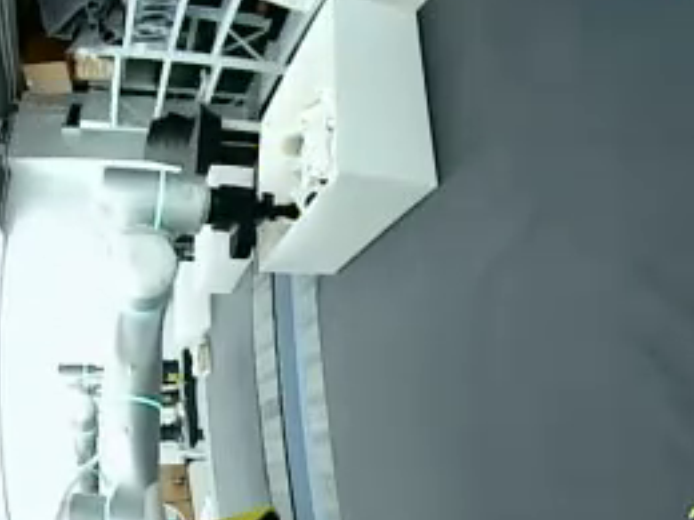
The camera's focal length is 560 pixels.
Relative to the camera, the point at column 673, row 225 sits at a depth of 38 cm.
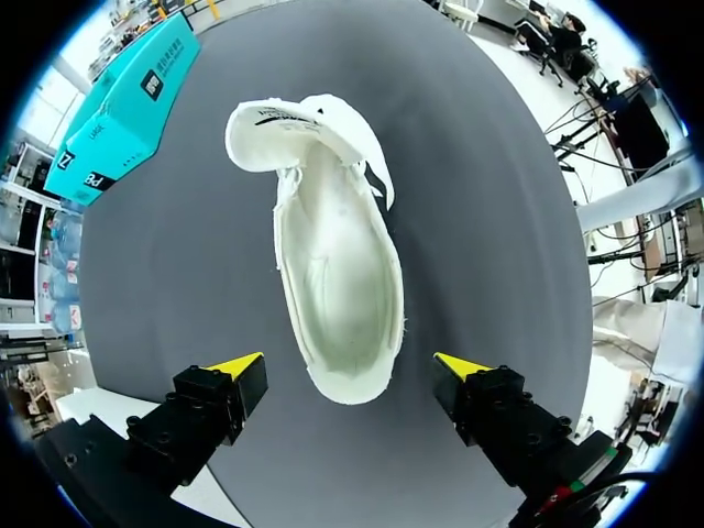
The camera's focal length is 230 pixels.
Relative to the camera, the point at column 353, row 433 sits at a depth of 22 cm.
